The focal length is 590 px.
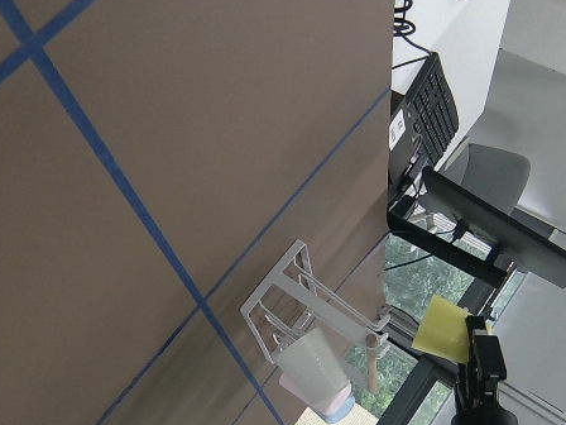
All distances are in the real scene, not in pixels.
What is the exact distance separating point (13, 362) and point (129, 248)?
5.17 inches

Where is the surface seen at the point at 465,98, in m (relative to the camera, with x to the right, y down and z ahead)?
(0.475, -0.297, 1.549)

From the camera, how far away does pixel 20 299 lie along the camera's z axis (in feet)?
1.45

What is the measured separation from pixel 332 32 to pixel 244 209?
0.688 feet

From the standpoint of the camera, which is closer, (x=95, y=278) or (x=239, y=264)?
(x=95, y=278)

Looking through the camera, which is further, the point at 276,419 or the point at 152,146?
the point at 276,419

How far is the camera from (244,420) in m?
1.03

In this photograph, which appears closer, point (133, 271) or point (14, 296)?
point (14, 296)

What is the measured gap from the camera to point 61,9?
0.36 metres

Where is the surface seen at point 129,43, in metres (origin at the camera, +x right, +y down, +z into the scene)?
(-0.105, -0.115, 0.411)

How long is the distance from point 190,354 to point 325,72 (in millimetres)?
374

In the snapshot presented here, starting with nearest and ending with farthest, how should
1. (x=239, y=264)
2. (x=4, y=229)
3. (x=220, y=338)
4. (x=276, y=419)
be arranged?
(x=4, y=229) < (x=239, y=264) < (x=220, y=338) < (x=276, y=419)

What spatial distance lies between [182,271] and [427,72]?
0.77m

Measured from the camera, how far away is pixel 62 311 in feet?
1.60

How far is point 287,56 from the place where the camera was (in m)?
0.58

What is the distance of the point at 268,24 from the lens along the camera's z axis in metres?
0.53

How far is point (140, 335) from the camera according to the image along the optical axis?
0.61 m

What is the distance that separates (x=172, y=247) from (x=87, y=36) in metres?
0.24

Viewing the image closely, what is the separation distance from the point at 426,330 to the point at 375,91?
32.0 centimetres

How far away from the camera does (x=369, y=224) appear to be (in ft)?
3.48

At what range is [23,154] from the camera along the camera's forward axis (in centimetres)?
38.3

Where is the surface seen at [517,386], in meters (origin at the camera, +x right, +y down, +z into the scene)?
(0.543, 0.402, 1.337)

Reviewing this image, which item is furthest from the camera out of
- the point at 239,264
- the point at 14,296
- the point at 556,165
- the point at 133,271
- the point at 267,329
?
the point at 556,165
